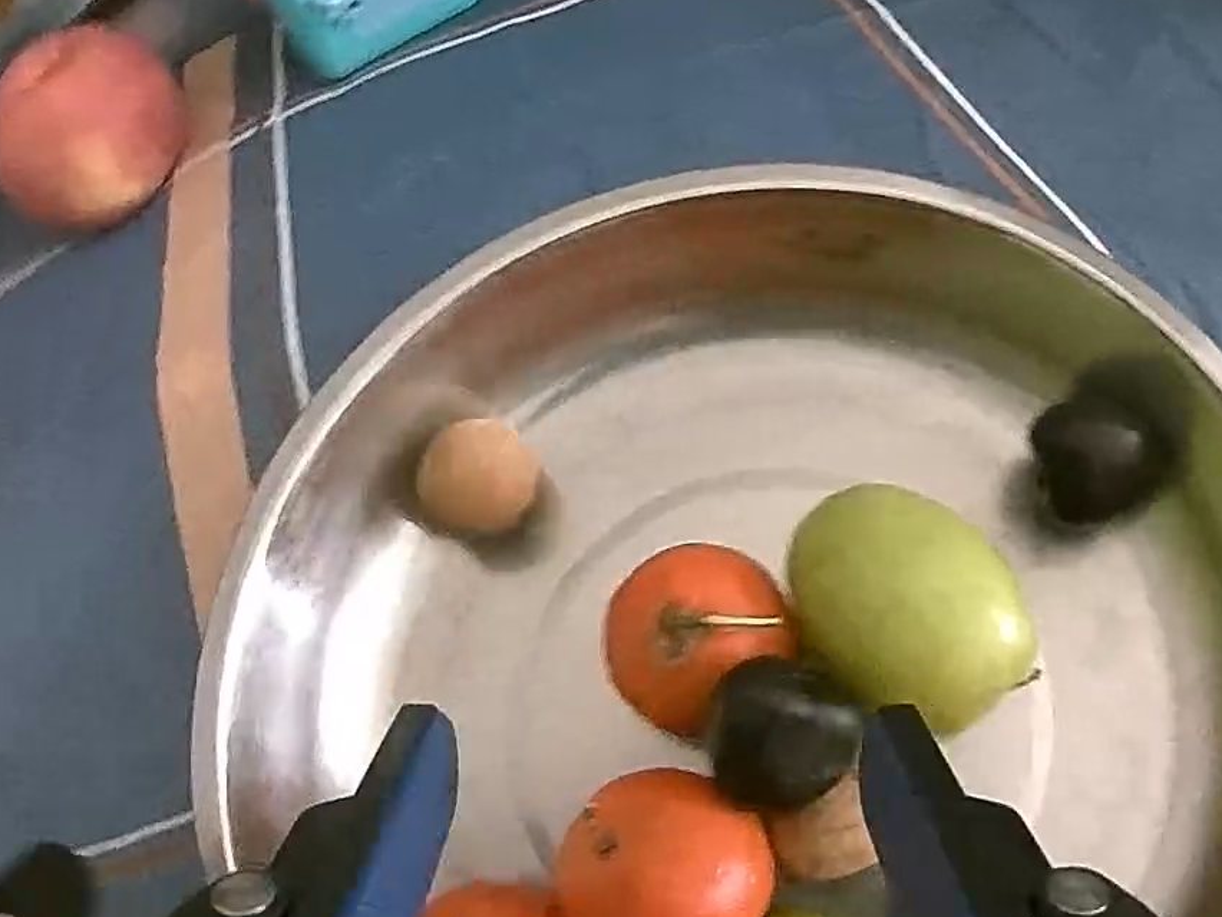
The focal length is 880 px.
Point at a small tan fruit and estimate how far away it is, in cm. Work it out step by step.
Location: (482, 477)
Edge pixels: (440, 535), (514, 427)
Size in pixels = √((514 − 440)² + (535 − 427)²) = 131 px
Actual size ≈ 2.8 cm
Depth = focal length × actual size ÷ size in pixels = 880 × 2.8 ÷ 131 = 18.8 cm
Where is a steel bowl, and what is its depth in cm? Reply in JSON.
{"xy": [1215, 431], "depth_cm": 14.9}
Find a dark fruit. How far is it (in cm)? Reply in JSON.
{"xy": [783, 732], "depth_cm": 13.1}
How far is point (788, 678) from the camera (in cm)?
13.5
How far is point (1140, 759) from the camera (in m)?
0.151
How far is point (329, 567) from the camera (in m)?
0.177
